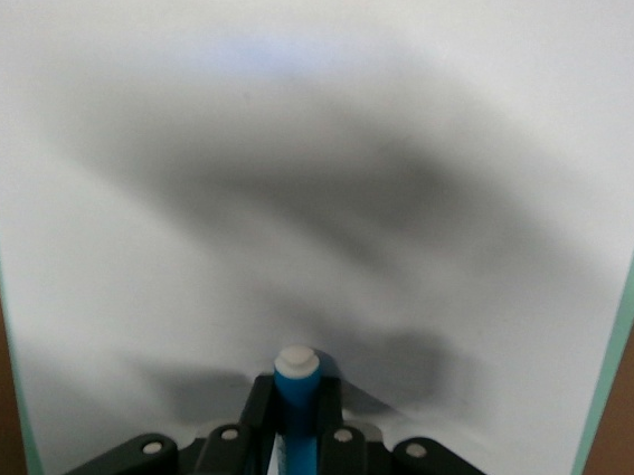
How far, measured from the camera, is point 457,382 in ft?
0.498

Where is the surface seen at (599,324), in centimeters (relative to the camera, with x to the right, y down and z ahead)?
(9.5, 2.9, 14.1)

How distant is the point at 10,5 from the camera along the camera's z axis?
13.2cm

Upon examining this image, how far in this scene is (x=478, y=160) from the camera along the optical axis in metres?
0.131

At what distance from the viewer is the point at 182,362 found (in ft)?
0.524

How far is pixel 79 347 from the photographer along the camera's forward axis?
0.163 metres

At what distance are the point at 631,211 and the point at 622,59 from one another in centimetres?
4.5

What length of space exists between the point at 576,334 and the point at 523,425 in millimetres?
40

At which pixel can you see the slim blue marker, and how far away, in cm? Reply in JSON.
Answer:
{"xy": [296, 408], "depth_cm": 14.5}

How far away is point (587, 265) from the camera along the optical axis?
0.136m

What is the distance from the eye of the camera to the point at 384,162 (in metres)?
0.133

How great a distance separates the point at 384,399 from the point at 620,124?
0.384ft

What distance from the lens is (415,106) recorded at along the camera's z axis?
5.05 inches

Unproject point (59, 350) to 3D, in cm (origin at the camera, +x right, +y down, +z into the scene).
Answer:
(-9.7, 4.3, 16.4)

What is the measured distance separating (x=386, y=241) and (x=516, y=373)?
2.64 inches
